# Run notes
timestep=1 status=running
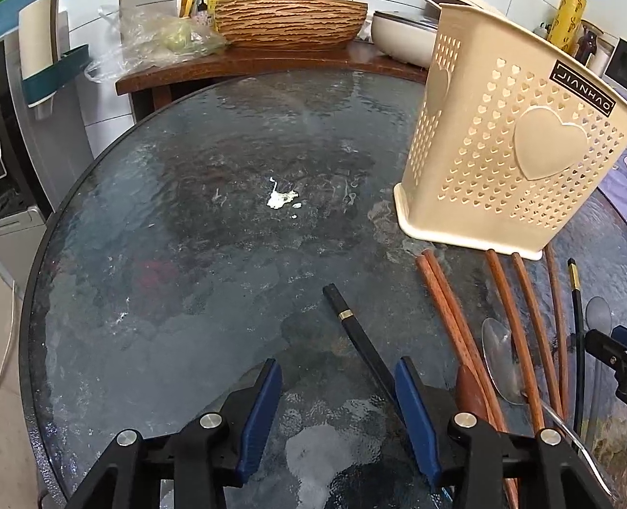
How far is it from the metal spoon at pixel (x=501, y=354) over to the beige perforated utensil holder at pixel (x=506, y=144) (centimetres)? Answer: 11.8 centimetres.
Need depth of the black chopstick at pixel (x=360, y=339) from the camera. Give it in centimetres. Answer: 14.7 centimetres.
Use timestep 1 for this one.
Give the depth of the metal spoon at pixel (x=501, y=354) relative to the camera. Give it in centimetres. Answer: 13.4 centimetres.
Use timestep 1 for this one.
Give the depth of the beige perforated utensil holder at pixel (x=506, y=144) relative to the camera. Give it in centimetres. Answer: 13.2 centimetres.
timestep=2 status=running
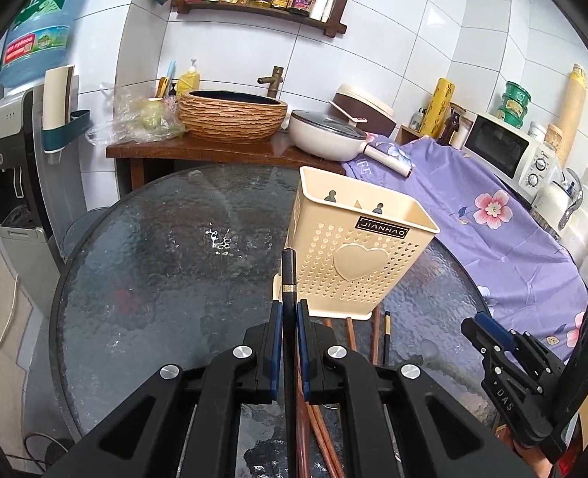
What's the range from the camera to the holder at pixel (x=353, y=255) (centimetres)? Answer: 21.8 centimetres.
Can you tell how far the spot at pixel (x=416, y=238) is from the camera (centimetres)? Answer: 20.7 centimetres.
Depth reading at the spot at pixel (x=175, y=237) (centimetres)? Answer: 32.8 centimetres.
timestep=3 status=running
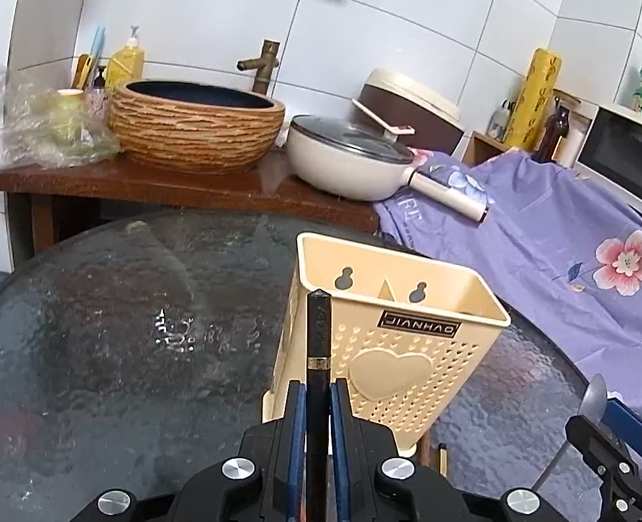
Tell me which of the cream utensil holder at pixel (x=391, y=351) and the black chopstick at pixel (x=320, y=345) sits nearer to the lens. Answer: The black chopstick.
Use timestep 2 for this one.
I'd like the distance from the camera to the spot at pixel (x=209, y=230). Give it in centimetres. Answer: 36.2 centimetres.
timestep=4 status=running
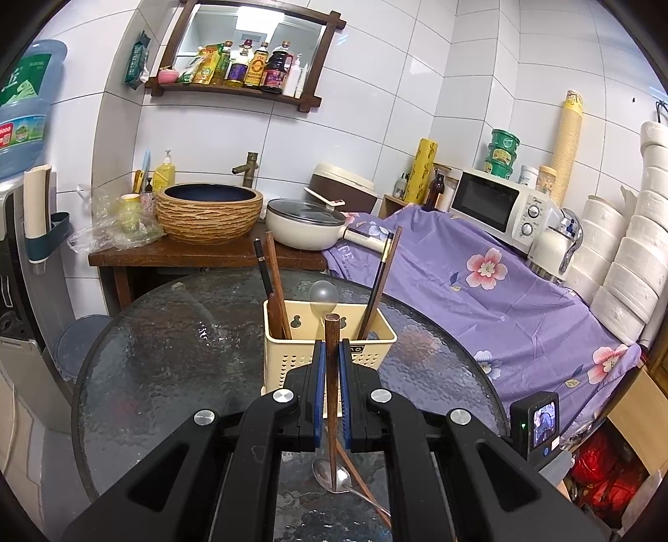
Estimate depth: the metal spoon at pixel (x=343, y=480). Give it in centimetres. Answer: 24.1 centimetres.
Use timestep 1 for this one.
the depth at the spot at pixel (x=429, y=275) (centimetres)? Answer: 17.2 centimetres.
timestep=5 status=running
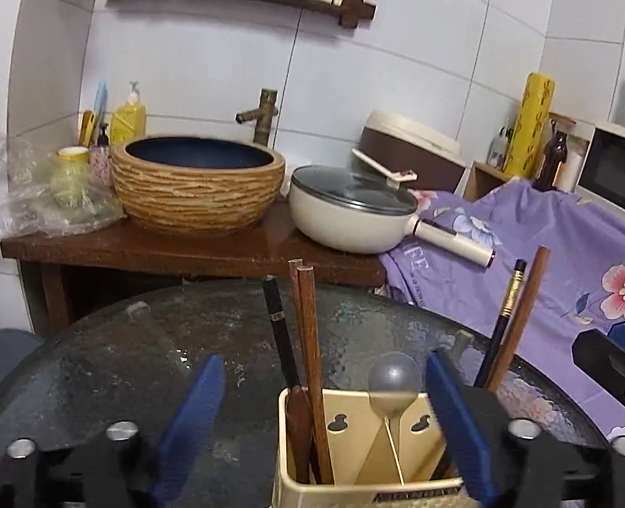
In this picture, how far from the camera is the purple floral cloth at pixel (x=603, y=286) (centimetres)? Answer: 67.0 centimetres.
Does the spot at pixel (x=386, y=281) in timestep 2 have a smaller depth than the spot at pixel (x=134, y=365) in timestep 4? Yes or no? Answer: Yes.
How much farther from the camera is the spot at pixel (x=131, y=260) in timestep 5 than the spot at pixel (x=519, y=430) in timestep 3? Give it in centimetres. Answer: 25.3 centimetres.
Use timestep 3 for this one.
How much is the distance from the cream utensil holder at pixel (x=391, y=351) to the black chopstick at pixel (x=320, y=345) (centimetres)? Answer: 14.6 centimetres.
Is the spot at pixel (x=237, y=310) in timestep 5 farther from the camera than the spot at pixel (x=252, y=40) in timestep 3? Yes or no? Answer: No.
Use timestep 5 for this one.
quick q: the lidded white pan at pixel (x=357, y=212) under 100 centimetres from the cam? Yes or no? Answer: Yes.
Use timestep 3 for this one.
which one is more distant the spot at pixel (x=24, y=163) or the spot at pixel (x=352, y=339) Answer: The spot at pixel (x=24, y=163).
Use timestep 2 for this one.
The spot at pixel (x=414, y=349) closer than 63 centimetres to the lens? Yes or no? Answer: Yes.
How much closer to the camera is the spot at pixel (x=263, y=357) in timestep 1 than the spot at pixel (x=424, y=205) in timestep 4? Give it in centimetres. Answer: 97.9 centimetres.
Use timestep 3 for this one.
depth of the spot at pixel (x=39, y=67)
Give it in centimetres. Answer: 66.7 centimetres.
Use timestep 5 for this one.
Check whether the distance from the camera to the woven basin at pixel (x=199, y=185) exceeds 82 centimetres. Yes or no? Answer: No.
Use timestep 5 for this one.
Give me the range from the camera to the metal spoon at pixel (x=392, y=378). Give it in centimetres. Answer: 22.0 centimetres.
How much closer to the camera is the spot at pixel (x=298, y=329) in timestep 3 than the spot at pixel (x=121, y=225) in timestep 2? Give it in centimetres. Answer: 7.2 centimetres.
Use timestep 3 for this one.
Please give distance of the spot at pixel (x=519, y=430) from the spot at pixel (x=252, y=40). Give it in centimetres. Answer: 107.8 centimetres.
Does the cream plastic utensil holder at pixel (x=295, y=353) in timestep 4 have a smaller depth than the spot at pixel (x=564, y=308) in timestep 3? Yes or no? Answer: Yes.
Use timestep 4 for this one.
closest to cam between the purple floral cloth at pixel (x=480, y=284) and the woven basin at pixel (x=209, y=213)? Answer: The woven basin.
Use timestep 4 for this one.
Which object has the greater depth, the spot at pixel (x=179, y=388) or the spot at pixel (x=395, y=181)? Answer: The spot at pixel (x=395, y=181).
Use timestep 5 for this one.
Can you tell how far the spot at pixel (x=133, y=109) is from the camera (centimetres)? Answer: 85.5 centimetres.
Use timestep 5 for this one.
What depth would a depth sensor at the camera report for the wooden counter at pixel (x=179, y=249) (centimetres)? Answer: 66.5 centimetres.
